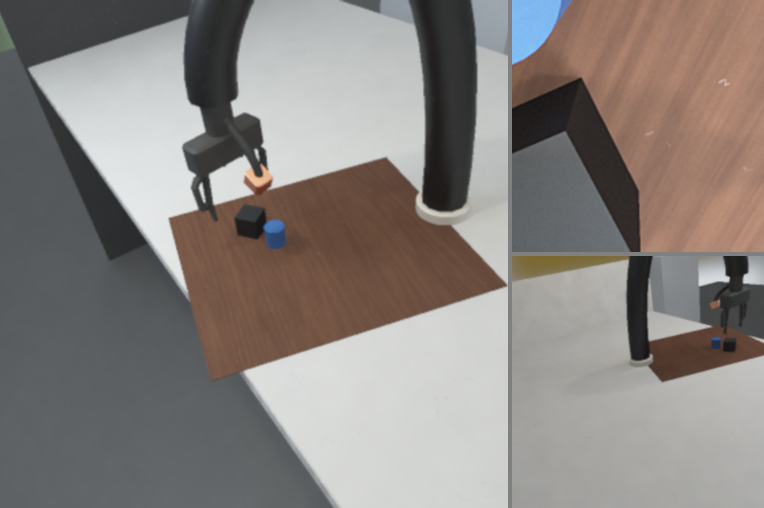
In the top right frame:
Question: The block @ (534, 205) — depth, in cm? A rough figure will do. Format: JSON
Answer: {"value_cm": 12}

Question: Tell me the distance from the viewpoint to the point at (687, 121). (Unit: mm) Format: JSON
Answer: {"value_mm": 153}

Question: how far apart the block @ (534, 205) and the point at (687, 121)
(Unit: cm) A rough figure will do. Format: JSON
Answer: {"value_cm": 6}

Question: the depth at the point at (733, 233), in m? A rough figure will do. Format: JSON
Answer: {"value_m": 0.17}

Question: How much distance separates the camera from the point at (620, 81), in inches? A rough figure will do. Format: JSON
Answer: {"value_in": 6}

